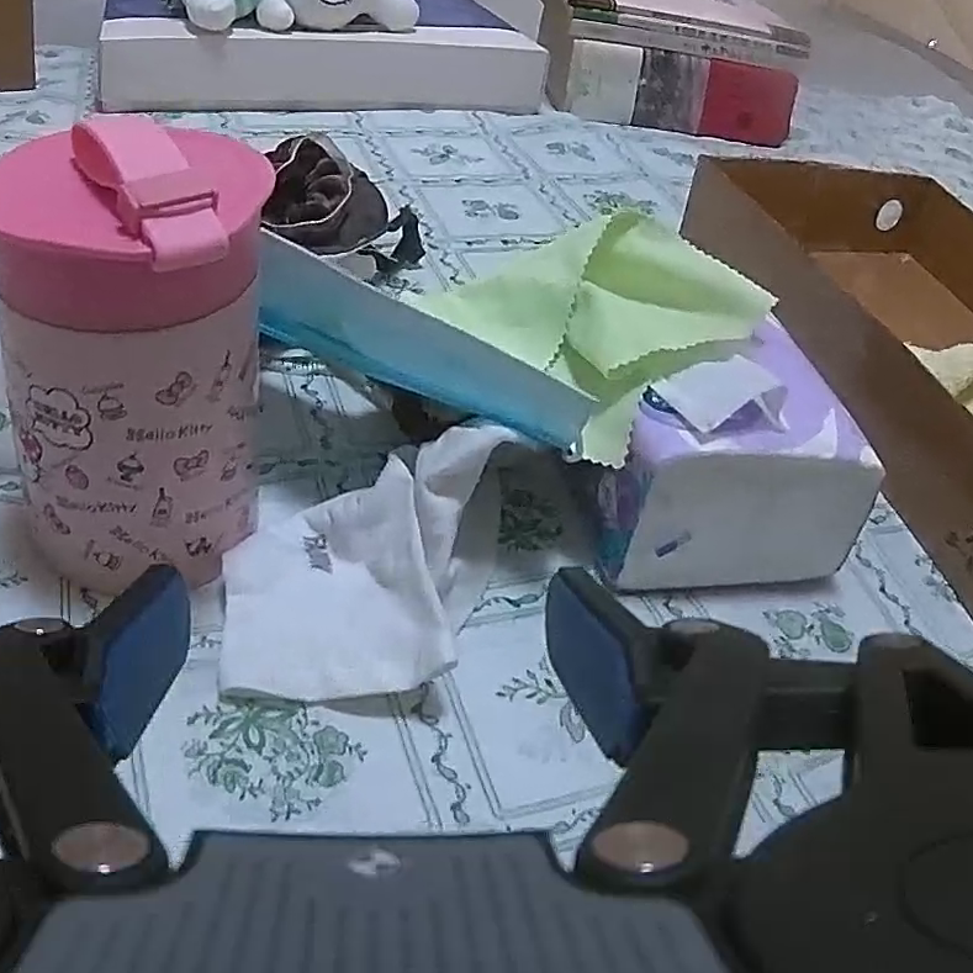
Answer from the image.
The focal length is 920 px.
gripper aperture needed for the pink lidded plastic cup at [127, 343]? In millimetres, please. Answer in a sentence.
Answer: Width-wise, the pink lidded plastic cup at [127, 343] comes in at 79 mm.
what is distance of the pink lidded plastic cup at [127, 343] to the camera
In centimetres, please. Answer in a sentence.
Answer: The pink lidded plastic cup at [127, 343] is at a depth of 24.7 cm.
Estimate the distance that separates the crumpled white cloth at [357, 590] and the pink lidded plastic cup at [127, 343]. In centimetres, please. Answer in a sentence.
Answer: In the real scene, the crumpled white cloth at [357, 590] and the pink lidded plastic cup at [127, 343] are separated by 12.0 cm, point to point.
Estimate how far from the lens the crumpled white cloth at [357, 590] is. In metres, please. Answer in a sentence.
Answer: The range from the camera to the crumpled white cloth at [357, 590] is 0.307 m.
